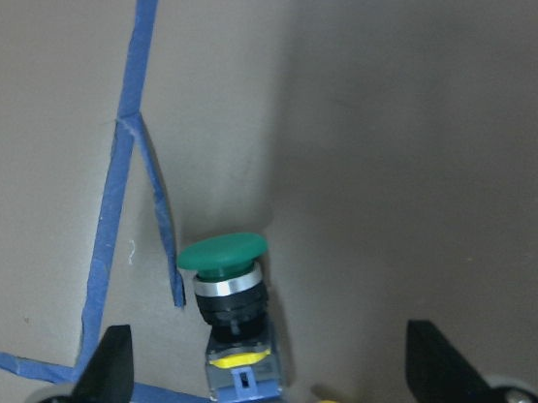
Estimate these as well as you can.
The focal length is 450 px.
the green button at x=224, y=257 longest visible dimension: 3.5 cm
